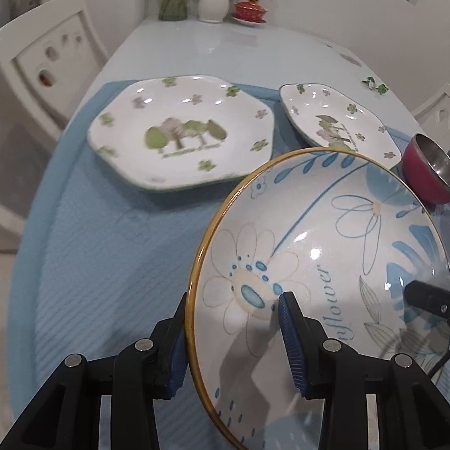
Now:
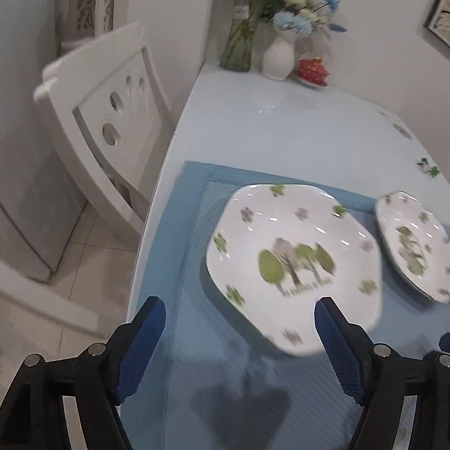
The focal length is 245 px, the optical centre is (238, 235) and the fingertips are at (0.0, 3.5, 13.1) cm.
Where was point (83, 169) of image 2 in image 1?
[19, 101]
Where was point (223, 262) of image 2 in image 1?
[105, 132]
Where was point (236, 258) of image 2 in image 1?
[121, 132]
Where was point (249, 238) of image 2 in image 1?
[139, 120]
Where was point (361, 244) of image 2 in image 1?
[255, 114]
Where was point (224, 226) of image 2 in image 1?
[112, 109]
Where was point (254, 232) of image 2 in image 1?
[144, 115]
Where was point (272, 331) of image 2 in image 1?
[135, 173]
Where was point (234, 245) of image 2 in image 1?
[121, 123]
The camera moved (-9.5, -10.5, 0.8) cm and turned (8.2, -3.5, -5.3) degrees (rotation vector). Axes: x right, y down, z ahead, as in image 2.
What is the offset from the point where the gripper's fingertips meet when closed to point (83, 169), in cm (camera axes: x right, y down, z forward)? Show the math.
Match in image 1: (19, 101)
Lens distortion: too large to triangulate
Depth by eye: about 22.3 cm
Right of the camera: about -16.9 cm
Down from the camera: about -7.3 cm
Offset = (right, down, depth) - fingertips = (-16.9, -7.3, 22.3) - (0.0, 3.5, 13.1) = (-16.9, -10.8, 9.2) cm
Is that point where the fingertips would close? no
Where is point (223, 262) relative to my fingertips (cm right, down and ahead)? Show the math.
Match in image 1: (105, 132)
Lens distortion: too large to triangulate
Depth by eye: about 21.2 cm
Right of the camera = (x - centre x) * depth / focal length = (223 - 238) * 21.2 / 245 = -1.3 cm
Down from the camera = (y - centre y) * depth / focal length = (262 - 235) * 21.2 / 245 = 2.3 cm
Offset = (right, down, depth) - fingertips = (-1.3, 2.3, 21.2) - (0.0, 3.5, 13.1) = (-1.3, -1.2, 8.1) cm
Is that point where the fingertips would close? no
